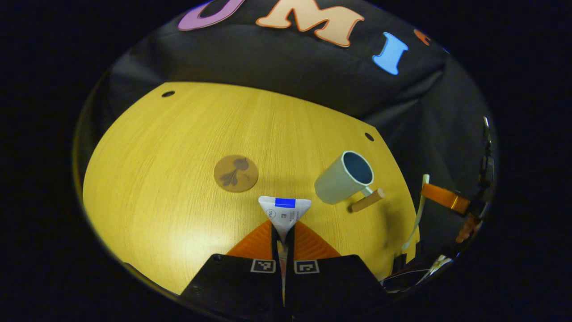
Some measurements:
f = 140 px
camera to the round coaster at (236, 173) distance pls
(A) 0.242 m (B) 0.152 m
A
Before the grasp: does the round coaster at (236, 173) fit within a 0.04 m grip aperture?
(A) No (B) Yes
A
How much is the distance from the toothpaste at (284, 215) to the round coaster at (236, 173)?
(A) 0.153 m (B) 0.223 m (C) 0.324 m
A
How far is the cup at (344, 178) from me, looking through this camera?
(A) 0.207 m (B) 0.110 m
A
